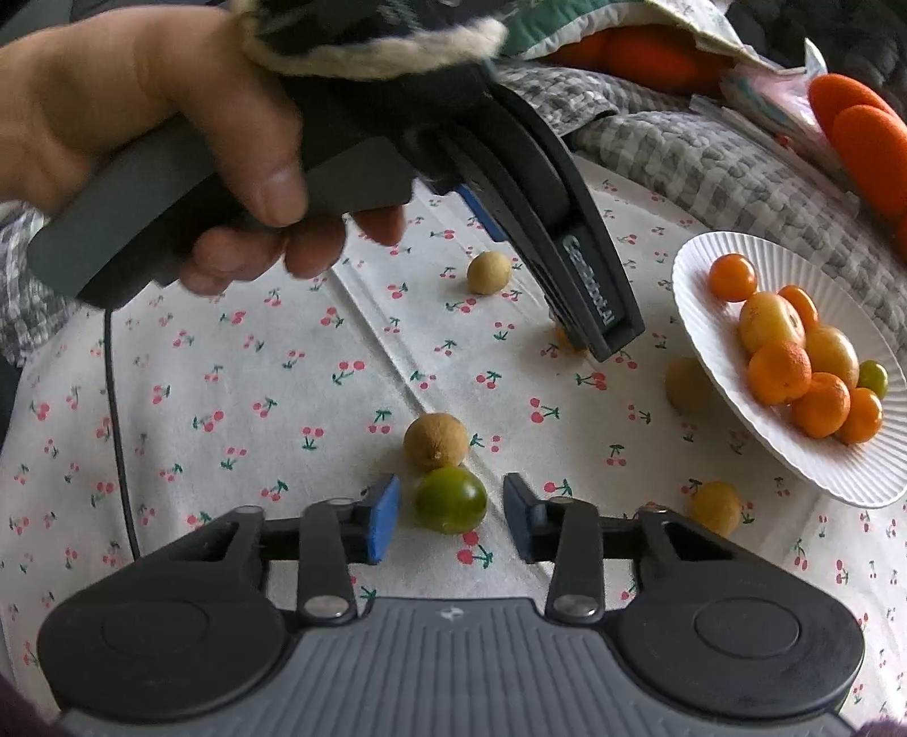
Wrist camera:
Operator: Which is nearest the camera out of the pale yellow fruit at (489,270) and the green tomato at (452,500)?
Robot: the green tomato
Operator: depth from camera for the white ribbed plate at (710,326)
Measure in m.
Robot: 0.203 m
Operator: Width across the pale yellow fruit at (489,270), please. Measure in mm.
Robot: 26 mm
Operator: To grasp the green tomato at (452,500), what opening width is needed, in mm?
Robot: 28 mm
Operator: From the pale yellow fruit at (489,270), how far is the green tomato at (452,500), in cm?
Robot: 14.0 cm
